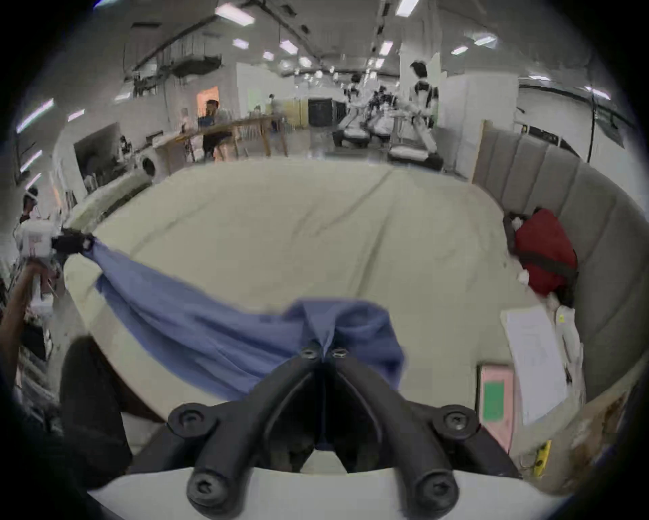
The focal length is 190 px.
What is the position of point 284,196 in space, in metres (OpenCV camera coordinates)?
(-0.124, -0.197, 0.564)

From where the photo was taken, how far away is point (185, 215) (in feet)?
1.638

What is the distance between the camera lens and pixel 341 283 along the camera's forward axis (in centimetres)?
30.9

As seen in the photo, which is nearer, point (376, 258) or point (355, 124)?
point (376, 258)

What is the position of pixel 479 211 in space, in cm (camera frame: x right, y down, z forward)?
(53.8, -17.0, 51.3)

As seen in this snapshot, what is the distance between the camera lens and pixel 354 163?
0.880m

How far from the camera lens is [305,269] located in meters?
0.332

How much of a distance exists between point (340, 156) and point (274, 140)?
3.044 m

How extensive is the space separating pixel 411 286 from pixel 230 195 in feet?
2.026

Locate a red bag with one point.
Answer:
[546, 251]

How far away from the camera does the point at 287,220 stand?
453mm

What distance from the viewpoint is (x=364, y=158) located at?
2.754 metres

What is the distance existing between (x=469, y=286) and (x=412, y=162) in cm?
217.6

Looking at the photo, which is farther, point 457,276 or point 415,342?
point 457,276

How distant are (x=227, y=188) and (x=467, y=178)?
9.844 ft

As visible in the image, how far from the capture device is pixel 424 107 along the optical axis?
1.490m

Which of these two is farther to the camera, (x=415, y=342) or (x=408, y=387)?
(x=415, y=342)

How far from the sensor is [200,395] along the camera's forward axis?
0.498ft
